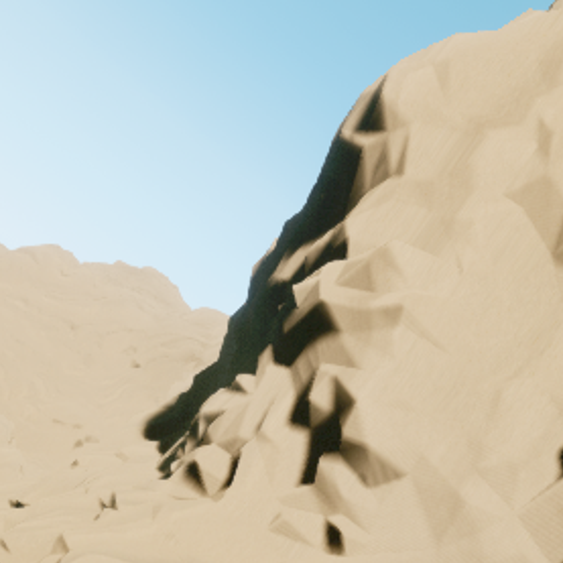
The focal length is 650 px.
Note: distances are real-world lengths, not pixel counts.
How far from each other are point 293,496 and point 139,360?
1402 inches

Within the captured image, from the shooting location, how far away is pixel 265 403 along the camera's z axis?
1245 centimetres

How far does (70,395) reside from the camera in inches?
1669

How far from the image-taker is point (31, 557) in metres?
11.1

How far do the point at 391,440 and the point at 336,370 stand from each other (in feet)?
4.98

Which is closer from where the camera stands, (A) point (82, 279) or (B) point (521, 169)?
(B) point (521, 169)

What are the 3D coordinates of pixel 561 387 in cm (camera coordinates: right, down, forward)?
(458, 184, 1114)

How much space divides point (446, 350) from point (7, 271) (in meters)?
43.1

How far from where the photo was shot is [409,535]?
37.2 ft

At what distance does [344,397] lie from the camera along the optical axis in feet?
37.3

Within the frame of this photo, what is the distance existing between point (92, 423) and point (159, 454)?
2431 centimetres

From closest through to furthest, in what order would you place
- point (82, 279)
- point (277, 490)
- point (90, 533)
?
point (90, 533) → point (277, 490) → point (82, 279)

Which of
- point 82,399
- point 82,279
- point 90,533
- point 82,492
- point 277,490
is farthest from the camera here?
point 82,279

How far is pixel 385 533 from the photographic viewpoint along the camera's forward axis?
11.4 m

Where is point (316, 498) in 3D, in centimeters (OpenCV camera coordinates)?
(60, 408, 1175)

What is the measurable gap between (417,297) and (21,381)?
35.5 meters

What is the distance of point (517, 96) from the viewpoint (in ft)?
41.1

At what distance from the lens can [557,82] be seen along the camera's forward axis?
12.5 m

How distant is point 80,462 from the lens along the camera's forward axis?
59.2ft

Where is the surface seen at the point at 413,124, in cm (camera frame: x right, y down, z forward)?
(235, -278, 1277)

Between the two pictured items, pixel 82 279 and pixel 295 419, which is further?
pixel 82 279

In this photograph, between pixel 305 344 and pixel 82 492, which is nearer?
pixel 305 344

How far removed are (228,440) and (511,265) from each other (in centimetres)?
606
